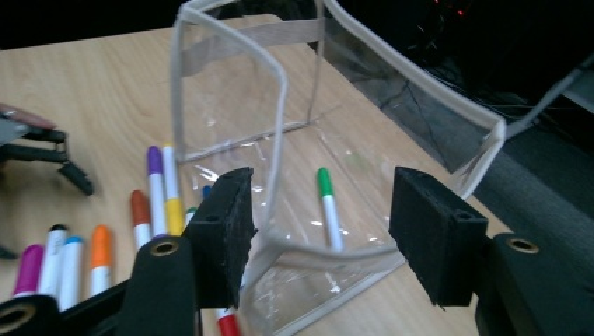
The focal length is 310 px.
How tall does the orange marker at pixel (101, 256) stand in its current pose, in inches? 0.6 inches
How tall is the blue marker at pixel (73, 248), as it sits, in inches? 0.6 inches
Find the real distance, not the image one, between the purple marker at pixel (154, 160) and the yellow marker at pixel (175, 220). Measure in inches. 3.5 inches
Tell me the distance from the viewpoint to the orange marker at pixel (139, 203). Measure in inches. 13.0 inches
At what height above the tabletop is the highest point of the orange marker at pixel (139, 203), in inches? 0.6 inches
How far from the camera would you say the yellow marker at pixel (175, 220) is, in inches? 12.8 inches
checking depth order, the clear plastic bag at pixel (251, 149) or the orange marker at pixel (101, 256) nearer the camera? the orange marker
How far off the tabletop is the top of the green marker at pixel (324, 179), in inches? 0.6 inches
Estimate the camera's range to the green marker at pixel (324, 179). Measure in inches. 15.5 inches
